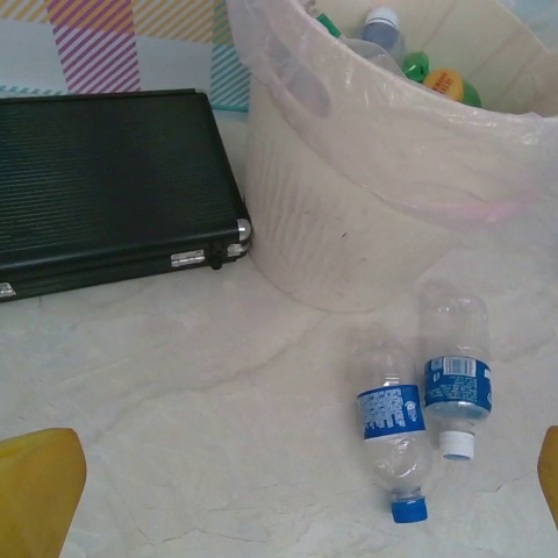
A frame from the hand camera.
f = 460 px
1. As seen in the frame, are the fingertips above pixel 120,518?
Yes.
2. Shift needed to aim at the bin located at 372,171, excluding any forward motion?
4 centimetres right; 1 centimetre up.
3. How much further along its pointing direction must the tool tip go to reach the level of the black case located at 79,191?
35 centimetres.
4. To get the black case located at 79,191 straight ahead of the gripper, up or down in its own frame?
The gripper should go down.
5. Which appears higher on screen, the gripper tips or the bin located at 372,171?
The bin located at 372,171 is higher in the 2D image.
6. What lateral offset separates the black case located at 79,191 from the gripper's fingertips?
21 centimetres left.
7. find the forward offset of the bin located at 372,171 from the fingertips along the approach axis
22 centimetres.
